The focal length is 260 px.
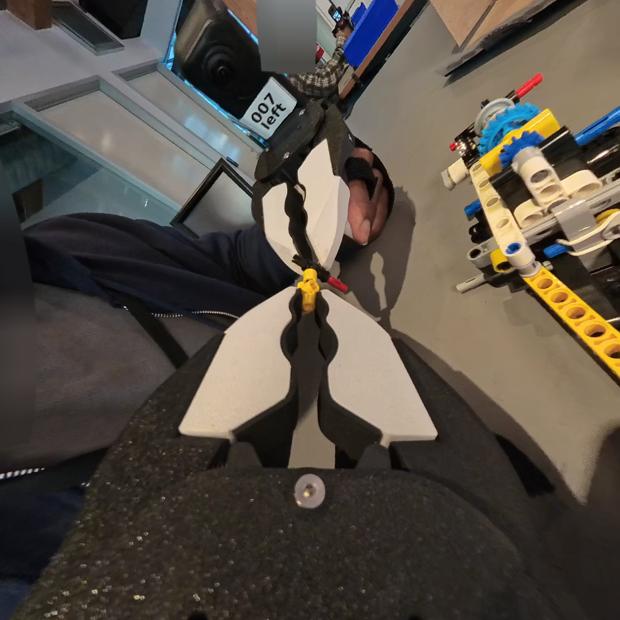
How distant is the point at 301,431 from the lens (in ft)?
0.705

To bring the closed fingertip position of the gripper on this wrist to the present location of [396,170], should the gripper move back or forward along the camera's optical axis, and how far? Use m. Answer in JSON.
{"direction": "forward", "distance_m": 0.147}

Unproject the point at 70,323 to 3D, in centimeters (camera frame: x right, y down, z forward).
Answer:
(-21.5, 1.2, 23.4)

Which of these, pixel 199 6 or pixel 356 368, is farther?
pixel 199 6

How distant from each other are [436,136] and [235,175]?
65.2 cm

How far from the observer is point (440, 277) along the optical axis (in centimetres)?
17.2

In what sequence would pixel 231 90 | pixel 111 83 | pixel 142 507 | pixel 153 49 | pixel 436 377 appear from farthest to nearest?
1. pixel 153 49
2. pixel 111 83
3. pixel 231 90
4. pixel 436 377
5. pixel 142 507

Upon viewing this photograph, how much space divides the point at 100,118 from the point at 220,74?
10.821 ft

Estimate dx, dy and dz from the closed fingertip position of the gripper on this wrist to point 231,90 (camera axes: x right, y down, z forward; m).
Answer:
(-0.055, -0.144, 0.037)

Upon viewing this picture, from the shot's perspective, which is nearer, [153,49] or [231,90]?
[231,90]

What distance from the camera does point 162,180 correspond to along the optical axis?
99.65 inches

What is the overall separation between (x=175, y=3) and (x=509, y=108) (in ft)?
16.296

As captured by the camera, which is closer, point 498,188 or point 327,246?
point 498,188

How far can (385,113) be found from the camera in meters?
0.406

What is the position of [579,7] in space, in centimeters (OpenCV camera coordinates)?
(19.0, -21.3, 18.3)

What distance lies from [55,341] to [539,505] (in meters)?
0.325

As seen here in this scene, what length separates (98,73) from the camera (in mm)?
2444

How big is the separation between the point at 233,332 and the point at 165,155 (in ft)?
11.197

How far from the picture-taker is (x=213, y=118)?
361.2 centimetres

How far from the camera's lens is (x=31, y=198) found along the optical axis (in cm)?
221.5

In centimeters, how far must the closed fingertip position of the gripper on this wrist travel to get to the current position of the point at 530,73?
23.8

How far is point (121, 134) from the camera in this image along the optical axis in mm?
2460

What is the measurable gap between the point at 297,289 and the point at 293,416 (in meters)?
0.062

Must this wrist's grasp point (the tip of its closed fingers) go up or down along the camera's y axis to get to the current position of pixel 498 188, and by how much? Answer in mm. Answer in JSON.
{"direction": "up", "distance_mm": 39}

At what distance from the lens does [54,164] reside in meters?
2.302

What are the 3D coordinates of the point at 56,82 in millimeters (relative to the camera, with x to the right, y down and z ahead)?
(-2055, -1841, 2105)

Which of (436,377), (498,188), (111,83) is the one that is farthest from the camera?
(111,83)
